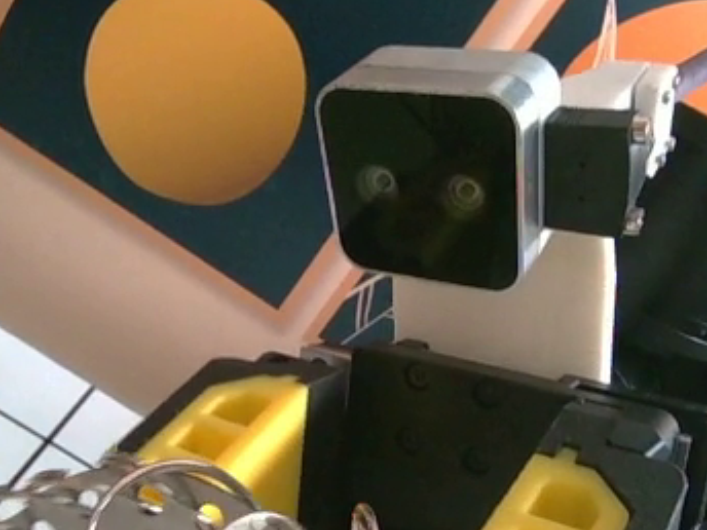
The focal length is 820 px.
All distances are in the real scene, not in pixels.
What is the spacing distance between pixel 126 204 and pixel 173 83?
109 millimetres

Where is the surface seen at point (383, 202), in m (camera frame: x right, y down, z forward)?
(0.006, -0.013, 0.169)

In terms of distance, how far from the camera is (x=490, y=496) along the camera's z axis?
0.171 meters

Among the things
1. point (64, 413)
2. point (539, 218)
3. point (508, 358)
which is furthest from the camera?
point (64, 413)

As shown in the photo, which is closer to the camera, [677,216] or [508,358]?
[508,358]

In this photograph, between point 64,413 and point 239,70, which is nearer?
point 64,413

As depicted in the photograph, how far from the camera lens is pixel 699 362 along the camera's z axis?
8.95 inches

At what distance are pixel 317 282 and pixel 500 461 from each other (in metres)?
0.544

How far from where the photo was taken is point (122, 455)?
143mm

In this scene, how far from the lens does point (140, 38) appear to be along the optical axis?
0.660m

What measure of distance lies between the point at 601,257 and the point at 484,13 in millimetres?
517

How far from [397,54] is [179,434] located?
0.290 ft

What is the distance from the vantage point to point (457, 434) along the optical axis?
0.172m

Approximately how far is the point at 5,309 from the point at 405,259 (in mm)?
634

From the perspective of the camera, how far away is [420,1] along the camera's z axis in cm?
64.3

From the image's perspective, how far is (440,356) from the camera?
0.178 metres

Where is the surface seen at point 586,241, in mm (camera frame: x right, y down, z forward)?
(47, -5, 165)

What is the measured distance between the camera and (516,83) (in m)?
0.150

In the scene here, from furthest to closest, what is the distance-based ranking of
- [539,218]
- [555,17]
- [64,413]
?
[555,17] → [64,413] → [539,218]

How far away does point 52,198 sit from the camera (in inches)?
27.32

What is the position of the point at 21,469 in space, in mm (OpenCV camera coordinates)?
(-214, 132, 516)

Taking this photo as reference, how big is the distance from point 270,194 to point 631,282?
1.613ft

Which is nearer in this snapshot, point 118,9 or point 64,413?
point 64,413
